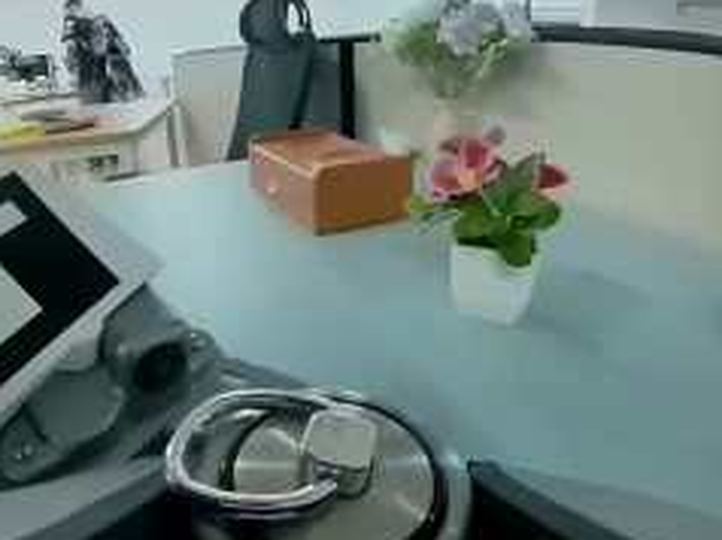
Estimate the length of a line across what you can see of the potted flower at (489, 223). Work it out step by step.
Physical size ≈ 9.8 cm
Edge pixels: (413, 196), (538, 241)
Size in pixels = √((538 - 413)² + (241 - 196)²) = 133 px
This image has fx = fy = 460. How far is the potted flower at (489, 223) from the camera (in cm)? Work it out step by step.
Depth = focal length · physical size / size in pixels = 460 · 9.8 / 133 = 33.9 cm
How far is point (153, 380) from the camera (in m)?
0.131
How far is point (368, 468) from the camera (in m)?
0.088
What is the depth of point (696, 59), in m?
0.455
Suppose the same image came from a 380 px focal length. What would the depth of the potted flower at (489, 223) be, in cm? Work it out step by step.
Depth = focal length · physical size / size in pixels = 380 · 9.8 / 133 = 28.0 cm
